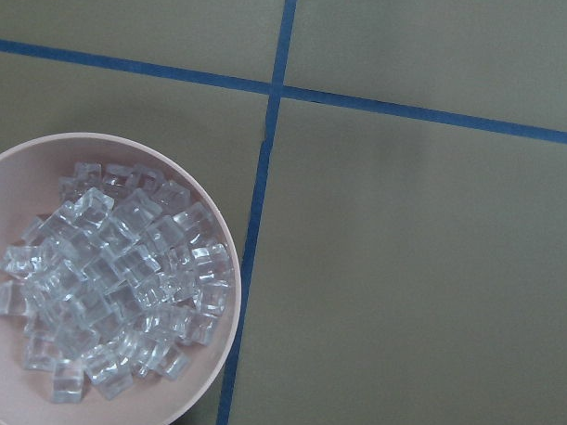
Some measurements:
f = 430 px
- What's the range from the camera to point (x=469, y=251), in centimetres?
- Approximately 37.4 cm.
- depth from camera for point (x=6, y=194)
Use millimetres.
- Approximately 299 mm.
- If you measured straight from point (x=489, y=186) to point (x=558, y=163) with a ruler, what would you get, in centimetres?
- Approximately 6.4 cm.
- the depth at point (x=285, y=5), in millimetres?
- Approximately 367 mm.
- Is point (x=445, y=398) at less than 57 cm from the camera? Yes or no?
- Yes.
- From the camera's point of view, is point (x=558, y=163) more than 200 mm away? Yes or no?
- Yes.
